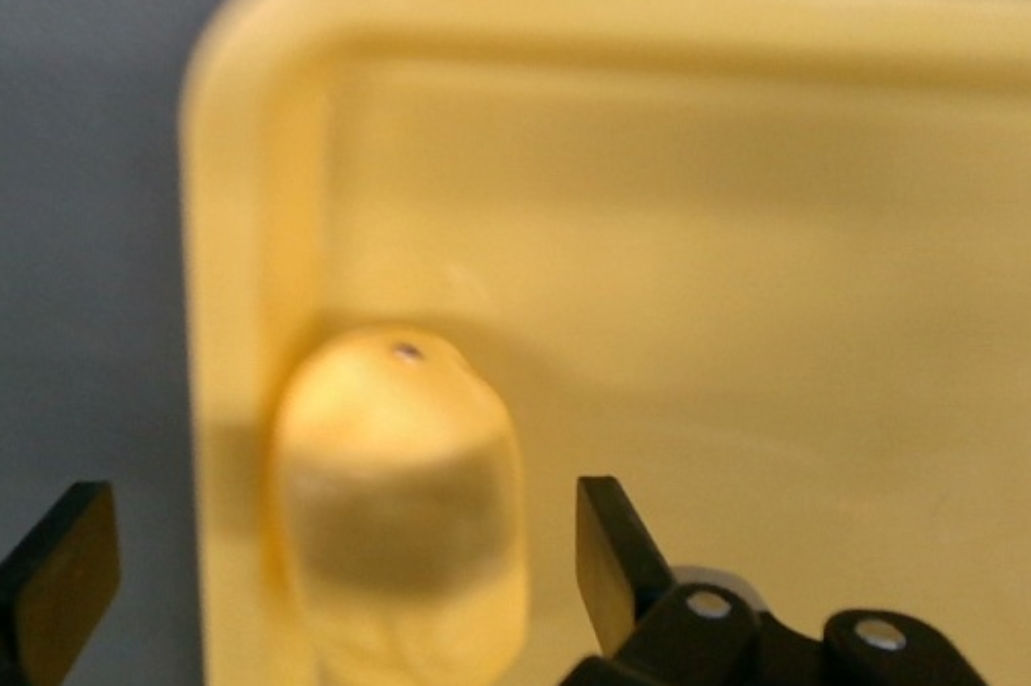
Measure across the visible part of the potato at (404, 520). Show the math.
True span ~ 5.5 cm
Edges: (274, 530), (524, 512)
Apparent span = sqrt((524 - 274)**2 + (530 - 512)**2) = 251 px
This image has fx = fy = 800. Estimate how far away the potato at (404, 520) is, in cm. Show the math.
Distance from the camera = focal length * true span / apparent span = 800 * 5.5 / 251 = 17.5 cm
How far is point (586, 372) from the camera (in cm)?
20.0
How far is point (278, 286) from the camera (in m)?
0.176
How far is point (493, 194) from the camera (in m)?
0.187
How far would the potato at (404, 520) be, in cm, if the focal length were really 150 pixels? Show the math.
Distance from the camera = focal length * true span / apparent span = 150 * 5.5 / 251 = 3.3 cm
